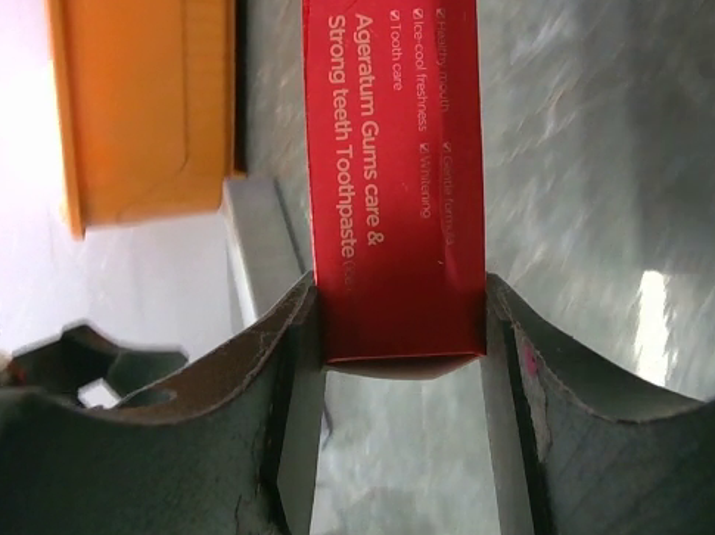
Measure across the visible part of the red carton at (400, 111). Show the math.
Actual span ≈ 3.7 cm
Endpoints: (307, 115), (480, 109)
Span in pixels = sqrt((480 - 307)^2 + (115 - 109)^2) = 173 px
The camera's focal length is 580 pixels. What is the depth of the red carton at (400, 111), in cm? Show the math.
Distance = focal length * actual span / span in pixels = 580 * 3.7 / 173 = 12.4 cm
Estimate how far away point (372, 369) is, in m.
0.129
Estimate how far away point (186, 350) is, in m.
0.819
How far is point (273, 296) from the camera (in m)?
0.430
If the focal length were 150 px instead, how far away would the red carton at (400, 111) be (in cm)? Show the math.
Distance = focal length * actual span / span in pixels = 150 * 3.7 / 173 = 3.2 cm
